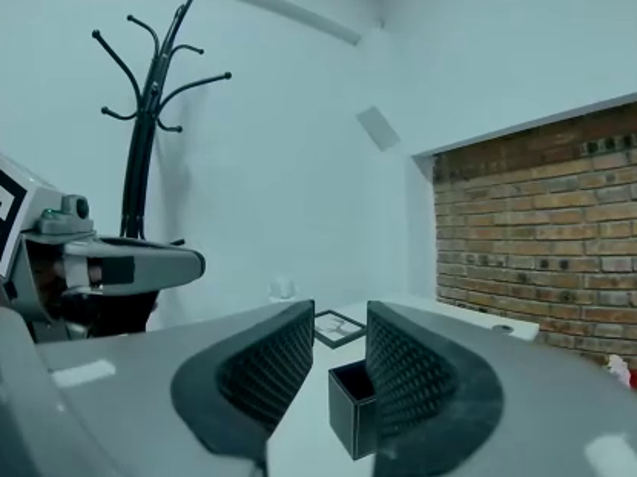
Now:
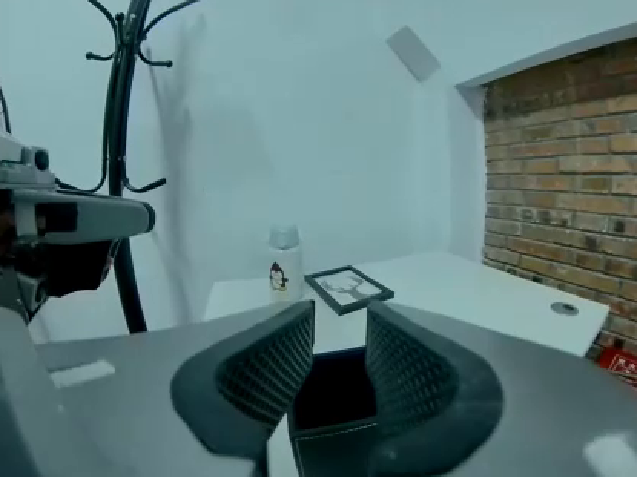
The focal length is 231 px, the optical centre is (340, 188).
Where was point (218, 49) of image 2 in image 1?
[217, 117]
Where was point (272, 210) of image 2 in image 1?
[261, 263]
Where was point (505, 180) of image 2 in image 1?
[451, 231]
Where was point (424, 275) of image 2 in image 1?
hidden
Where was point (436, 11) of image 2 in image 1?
[398, 93]
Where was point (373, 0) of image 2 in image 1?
[347, 79]
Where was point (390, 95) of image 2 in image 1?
[358, 163]
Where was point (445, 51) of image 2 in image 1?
[404, 127]
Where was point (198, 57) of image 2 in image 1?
[200, 122]
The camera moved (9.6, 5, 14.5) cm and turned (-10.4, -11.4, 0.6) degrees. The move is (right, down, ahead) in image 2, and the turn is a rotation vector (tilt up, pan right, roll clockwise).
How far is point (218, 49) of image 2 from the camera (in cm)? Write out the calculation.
Same point in image 1: (217, 117)
Lens distortion: too large to triangulate
Estimated depth ≈ 62.1 cm
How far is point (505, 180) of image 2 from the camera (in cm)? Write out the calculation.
Same point in image 1: (451, 231)
Lens distortion: too large to triangulate
Estimated depth ≈ 74.0 cm
